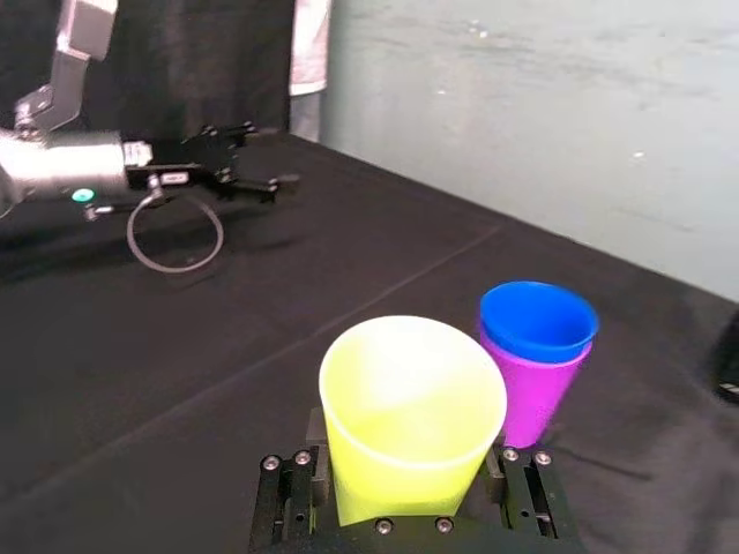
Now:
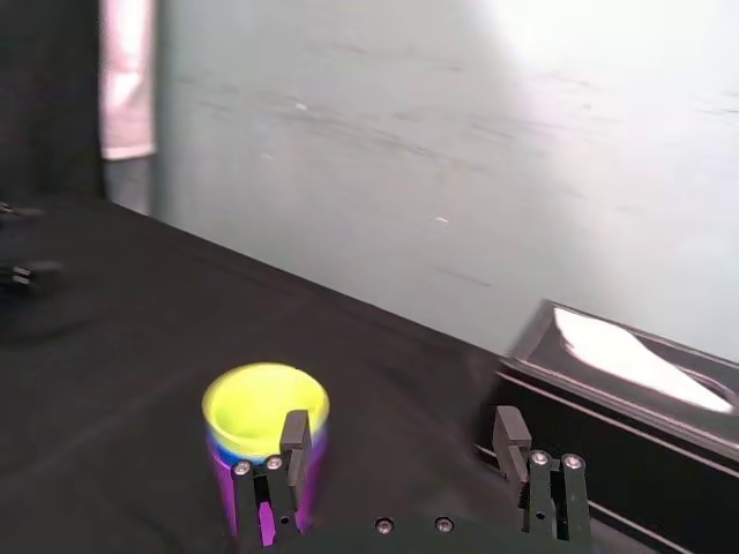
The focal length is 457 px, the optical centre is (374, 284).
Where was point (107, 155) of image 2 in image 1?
[292, 92]
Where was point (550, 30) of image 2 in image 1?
out of view
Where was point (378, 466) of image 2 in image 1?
[606, 389]
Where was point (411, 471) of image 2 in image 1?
[644, 398]
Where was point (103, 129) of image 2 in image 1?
[292, 67]
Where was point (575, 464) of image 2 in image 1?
on the gripper
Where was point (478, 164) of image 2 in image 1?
[700, 88]
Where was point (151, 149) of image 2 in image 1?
[323, 85]
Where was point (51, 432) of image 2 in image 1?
[298, 322]
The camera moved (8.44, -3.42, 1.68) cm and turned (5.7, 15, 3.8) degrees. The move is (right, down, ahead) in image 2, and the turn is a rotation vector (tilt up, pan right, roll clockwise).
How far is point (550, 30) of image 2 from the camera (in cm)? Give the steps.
In image 1: out of view, so can't triangulate
Depth ~ 59.2 cm
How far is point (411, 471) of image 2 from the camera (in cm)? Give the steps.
In image 1: (644, 398)
Lens distortion: small
With the camera's turn undone = (644, 398) rotated by (-5.7, -15, -3.8) degrees = (514, 419)
Disparity in x = 514 - 411 = 103 px
Pixels from centre = 514 - 374 = 140 px
Depth = (focal length * move right - pixels from centre * move ahead) / disparity = (457 * 8.44 - 140 * 1.68) / 103 = (3857.08 - 235.2) / 103 = 3621.88 / 103 = 35.2 cm
